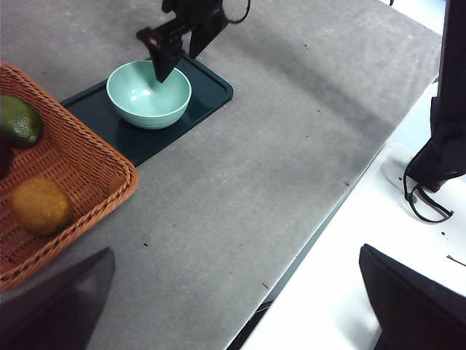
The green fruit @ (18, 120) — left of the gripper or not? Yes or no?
yes
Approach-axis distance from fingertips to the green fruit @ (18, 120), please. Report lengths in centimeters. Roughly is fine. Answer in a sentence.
Looking down the gripper's axis, the fingertips are behind the green fruit @ (18, 120) by 31 centimeters.
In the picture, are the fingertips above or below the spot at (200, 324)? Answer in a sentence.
The fingertips appear above the spot at (200, 324) in the picture.
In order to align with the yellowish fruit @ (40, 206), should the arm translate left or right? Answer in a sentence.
Relative to the end effector, the yellowish fruit @ (40, 206) falls on the left.
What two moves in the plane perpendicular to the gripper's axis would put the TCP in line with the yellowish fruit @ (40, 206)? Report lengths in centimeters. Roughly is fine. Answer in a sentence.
In gripper coordinates, pointing the fingers straight at the yellowish fruit @ (40, 206) calls for a shift of 22 centimeters to the left and 9 centimeters down.
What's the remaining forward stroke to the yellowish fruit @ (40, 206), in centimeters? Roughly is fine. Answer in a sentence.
The gripper's remaining advance to be level with the yellowish fruit @ (40, 206) is 22 centimeters.
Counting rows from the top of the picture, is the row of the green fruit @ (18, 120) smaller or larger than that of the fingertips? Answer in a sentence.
The row number is smaller for the green fruit @ (18, 120).
